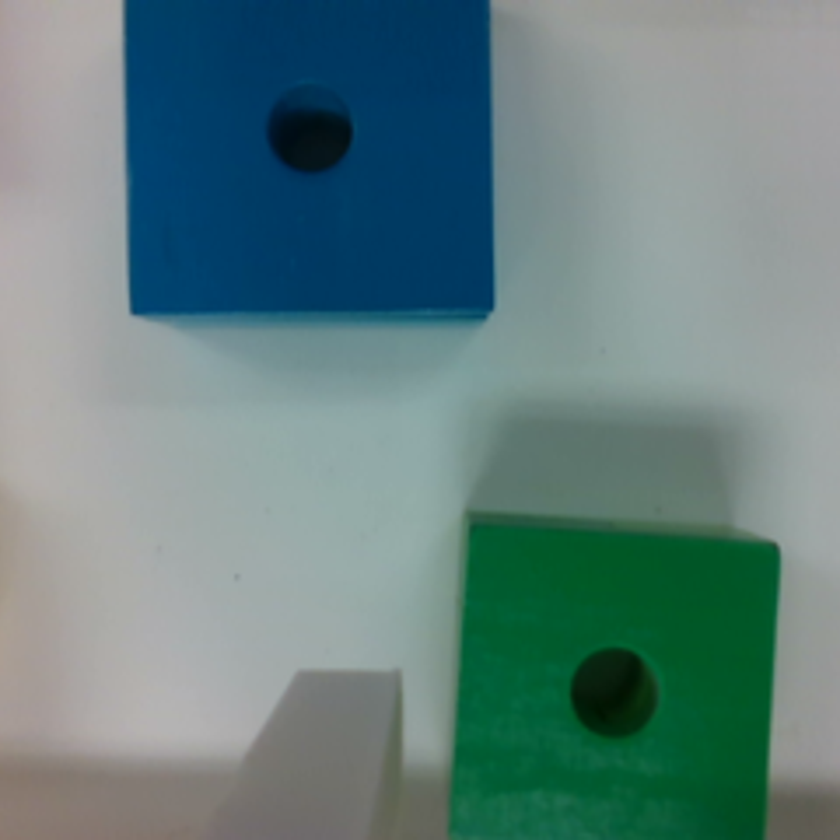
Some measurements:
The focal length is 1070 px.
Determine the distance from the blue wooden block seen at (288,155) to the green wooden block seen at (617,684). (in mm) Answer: 126mm
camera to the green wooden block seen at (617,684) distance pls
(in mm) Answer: 222mm
